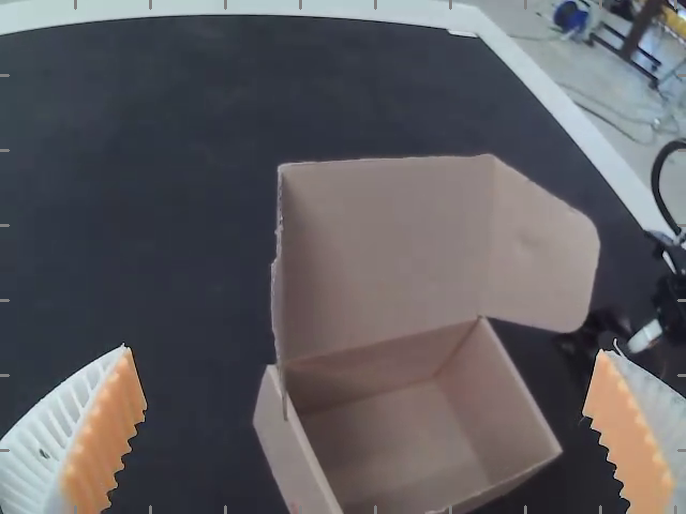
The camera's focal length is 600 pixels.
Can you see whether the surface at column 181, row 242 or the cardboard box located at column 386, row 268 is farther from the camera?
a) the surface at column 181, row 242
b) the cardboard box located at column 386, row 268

a)

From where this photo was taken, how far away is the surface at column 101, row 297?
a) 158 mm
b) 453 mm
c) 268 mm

b)

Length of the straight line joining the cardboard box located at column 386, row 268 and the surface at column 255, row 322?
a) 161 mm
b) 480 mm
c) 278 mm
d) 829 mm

a)

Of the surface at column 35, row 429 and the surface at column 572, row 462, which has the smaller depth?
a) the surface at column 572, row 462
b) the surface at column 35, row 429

b)

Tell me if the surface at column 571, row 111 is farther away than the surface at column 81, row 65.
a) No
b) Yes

b)

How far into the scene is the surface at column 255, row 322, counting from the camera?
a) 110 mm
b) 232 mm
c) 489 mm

c)

